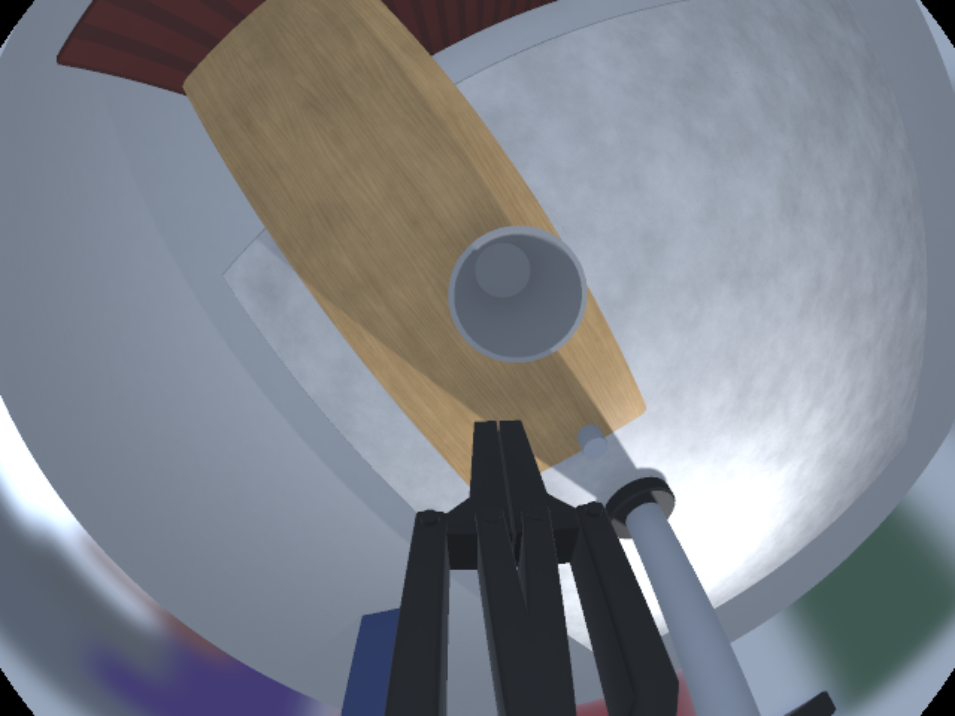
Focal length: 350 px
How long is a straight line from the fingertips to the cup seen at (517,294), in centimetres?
around 17.3 centimetres
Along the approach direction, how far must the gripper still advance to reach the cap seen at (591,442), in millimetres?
around 152 millimetres
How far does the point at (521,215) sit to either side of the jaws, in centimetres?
right: 3.2 centimetres
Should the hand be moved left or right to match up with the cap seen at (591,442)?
right
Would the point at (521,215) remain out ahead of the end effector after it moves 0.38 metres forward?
nope
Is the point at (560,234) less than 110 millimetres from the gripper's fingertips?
nope
